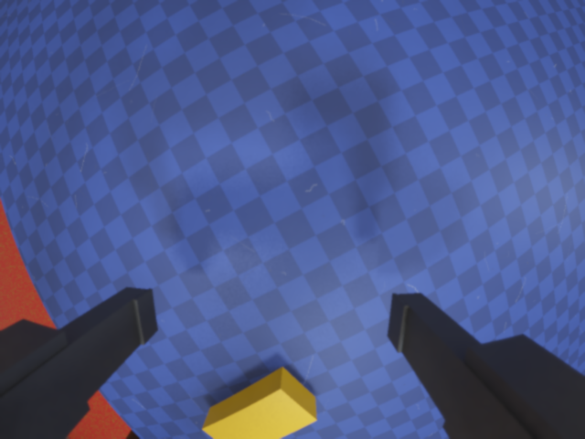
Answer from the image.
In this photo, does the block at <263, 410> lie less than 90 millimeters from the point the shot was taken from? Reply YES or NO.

NO

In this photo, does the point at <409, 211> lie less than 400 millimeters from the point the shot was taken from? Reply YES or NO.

YES

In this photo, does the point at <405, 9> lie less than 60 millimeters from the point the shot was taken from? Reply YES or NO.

NO

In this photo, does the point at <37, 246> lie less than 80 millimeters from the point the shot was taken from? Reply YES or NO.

NO

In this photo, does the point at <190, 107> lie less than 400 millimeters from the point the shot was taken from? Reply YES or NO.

YES

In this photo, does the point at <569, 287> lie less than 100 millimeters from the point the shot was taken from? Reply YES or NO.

NO

